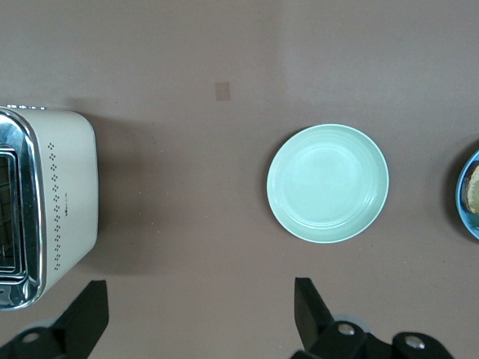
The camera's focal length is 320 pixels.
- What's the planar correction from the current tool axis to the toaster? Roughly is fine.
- left by 22cm; up by 0cm
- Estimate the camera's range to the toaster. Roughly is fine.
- around 36cm
